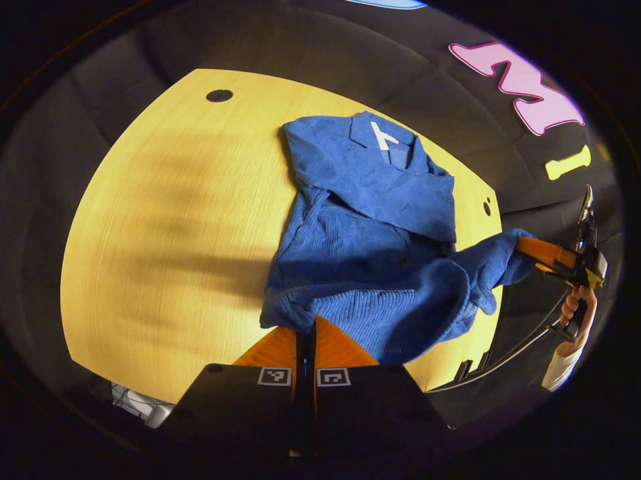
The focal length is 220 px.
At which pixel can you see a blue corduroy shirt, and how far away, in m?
(372, 220), 0.344 m

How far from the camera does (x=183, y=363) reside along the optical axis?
19.6 cm

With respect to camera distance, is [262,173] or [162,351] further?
[262,173]

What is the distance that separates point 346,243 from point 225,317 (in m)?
0.208

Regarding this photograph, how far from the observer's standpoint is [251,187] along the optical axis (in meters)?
0.297

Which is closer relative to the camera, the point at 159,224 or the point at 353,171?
the point at 159,224

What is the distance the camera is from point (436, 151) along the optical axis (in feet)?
1.717

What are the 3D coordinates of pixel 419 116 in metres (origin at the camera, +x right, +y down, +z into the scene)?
(0.268, -0.370, 0.431)

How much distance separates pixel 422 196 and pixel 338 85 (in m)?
0.364

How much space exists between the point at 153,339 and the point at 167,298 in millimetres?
75

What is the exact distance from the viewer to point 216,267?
0.250 m

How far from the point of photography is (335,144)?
357 millimetres

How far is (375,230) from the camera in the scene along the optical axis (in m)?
0.348

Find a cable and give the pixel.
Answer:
[509,357]

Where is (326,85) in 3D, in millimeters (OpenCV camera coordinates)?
(25, -437, 397)

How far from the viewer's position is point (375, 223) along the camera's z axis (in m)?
0.354

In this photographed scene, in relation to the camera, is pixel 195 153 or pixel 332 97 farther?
pixel 332 97

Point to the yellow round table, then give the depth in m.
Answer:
[157,233], 0.231 m

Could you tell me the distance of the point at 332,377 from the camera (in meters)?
0.069

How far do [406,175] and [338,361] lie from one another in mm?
433
